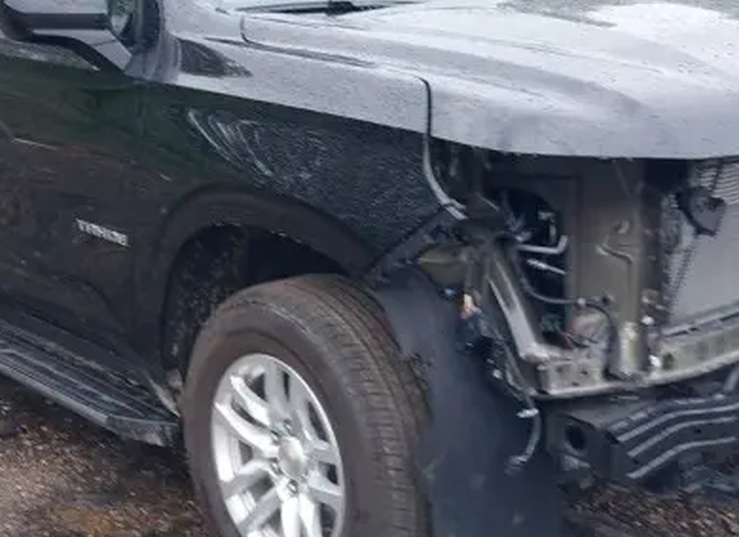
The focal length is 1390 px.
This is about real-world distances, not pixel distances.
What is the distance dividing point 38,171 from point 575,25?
1.63 metres

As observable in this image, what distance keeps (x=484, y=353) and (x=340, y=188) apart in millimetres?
469

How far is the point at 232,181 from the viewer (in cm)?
329

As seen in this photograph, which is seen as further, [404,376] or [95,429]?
[95,429]

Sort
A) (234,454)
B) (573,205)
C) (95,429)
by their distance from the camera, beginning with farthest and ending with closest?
(95,429) → (234,454) → (573,205)

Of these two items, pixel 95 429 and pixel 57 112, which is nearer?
pixel 57 112

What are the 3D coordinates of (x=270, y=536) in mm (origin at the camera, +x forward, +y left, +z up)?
(3400, 241, -640)

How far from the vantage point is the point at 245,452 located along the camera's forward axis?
342 centimetres

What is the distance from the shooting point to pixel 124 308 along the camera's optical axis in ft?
12.4

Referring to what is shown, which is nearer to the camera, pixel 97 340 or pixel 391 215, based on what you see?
pixel 391 215

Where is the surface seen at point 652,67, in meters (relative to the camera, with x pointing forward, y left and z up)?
(2.86, -0.58, 0.42)

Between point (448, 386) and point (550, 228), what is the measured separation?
0.40m

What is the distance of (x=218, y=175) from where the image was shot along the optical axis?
332 cm

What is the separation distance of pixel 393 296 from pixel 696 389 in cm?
71

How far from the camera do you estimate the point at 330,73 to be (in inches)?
119

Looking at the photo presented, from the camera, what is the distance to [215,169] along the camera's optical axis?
3322mm

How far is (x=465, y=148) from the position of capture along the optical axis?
2889mm

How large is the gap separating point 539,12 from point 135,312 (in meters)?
1.34

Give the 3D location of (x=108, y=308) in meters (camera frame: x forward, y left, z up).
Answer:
(3.85, 0.72, -0.11)

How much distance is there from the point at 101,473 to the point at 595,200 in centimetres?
205

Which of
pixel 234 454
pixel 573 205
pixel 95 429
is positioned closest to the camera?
pixel 573 205

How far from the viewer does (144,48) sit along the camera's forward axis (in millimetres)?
3533

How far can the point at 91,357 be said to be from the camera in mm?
4049
